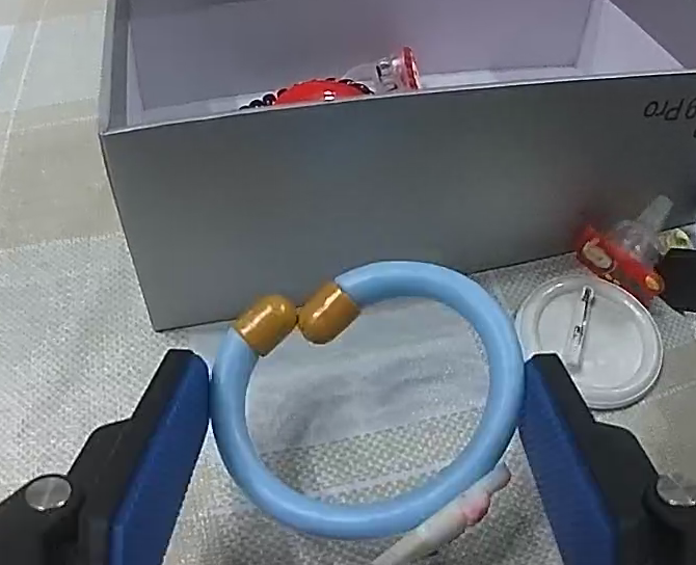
Between the spot at <294, 393> and the spot at <226, 154>, the greater distance from the camera belongs to the spot at <294, 393>.
The spot at <92, 559> lies at roughly 0.069 m from the camera.
The distance between the camera and the spot at <461, 217> comes out to 0.155 m.
The Euclidean distance from the spot at <294, 393> to the spot at <376, 366> measures 0.021 m.
Comparing the spot at <220, 90> and the spot at <376, 366>, the more distant object is the spot at <220, 90>.
The camera is separated from the spot at <149, 457> by 0.087 m.
A string stretched from the spot at <149, 457> to the spot at <461, 217> would measure 0.098 m.
The vector from the spot at <226, 154> to the spot at <220, 90> has a length of 0.105 m.
